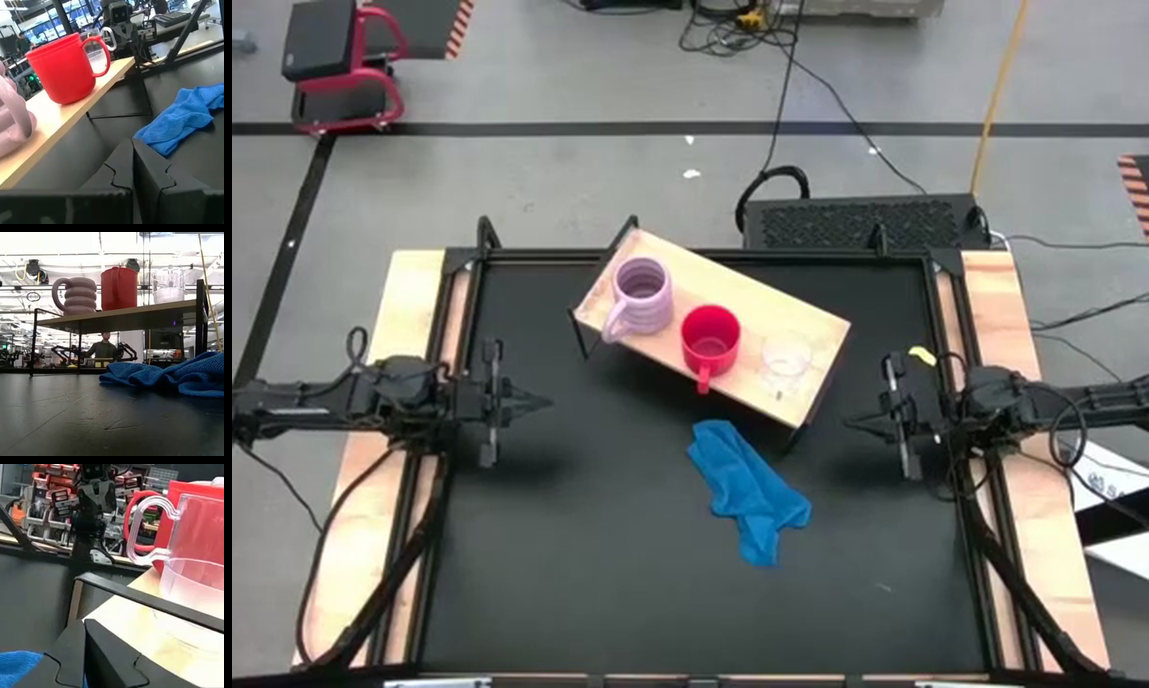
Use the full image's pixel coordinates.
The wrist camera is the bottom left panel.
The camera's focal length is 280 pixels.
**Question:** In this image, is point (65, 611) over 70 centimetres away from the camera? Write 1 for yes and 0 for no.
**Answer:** 0

